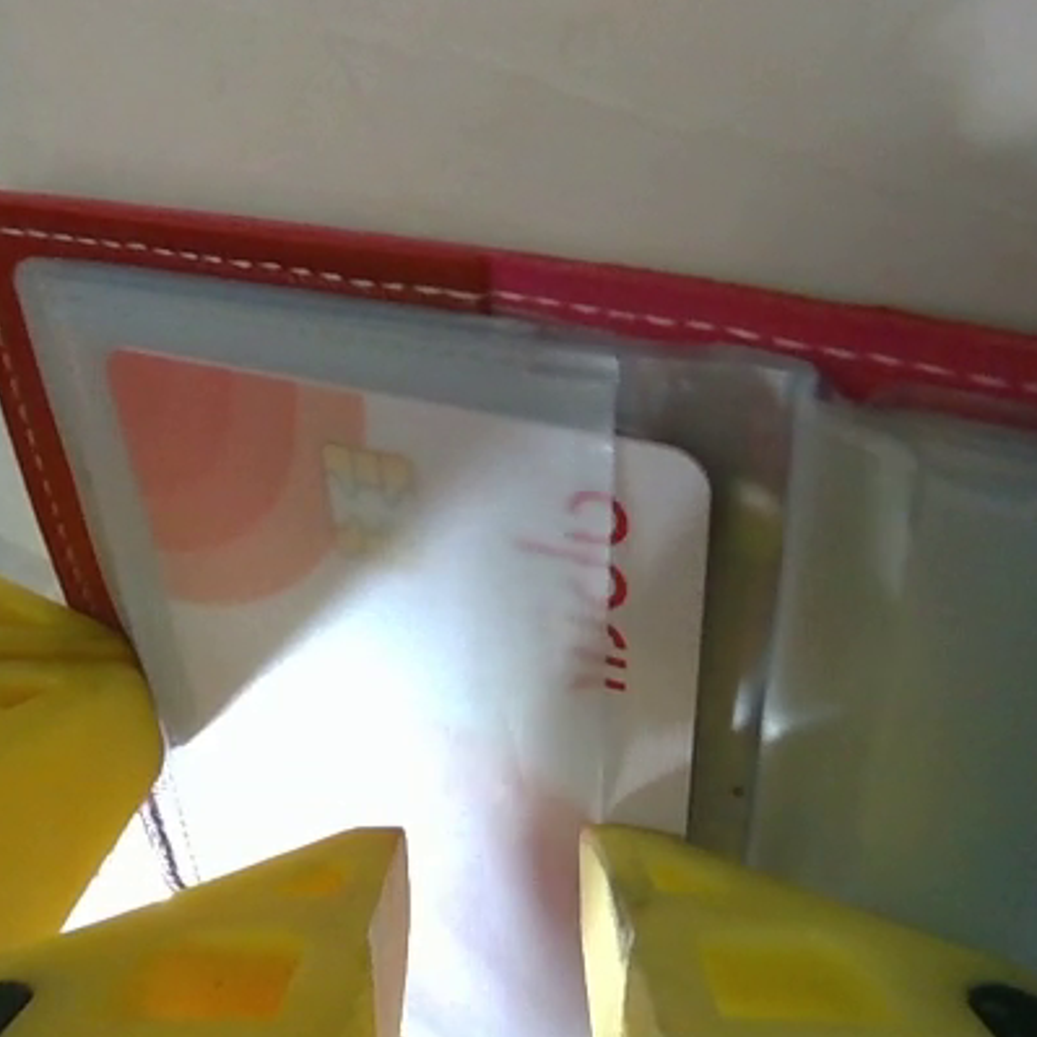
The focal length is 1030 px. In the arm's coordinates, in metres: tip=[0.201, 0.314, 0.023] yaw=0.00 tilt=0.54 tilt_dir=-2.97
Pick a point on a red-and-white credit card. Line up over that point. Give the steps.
Red-and-white credit card: pixel (440, 591)
Going straight down, the gripper lands at: (522, 847)
Offset right in the image: about -0.008 m
Offset up in the image: about 0.028 m
Image right, in the arm's axes = (cos(yaw), sin(yaw)) = (cos(0.00), sin(0.00)) = (1.000, 0.000)
Image up, in the arm's axes = (-sin(yaw), cos(yaw)) = (0.000, 1.000)
Move = offset right * image right + offset up * image up = -0.008 * (1.000, 0.000) + 0.028 * (0.000, 1.000) = (-0.008, 0.028) m
Goal = tip + move = (0.201, 0.314) + (-0.008, 0.028) = (0.193, 0.342) m
Length of the move = sqrt((-0.008)^2 + 0.028^2) = 0.029 m
Lined up to begin with (within 0.02 m)? 0.029 >= 0.02, so no
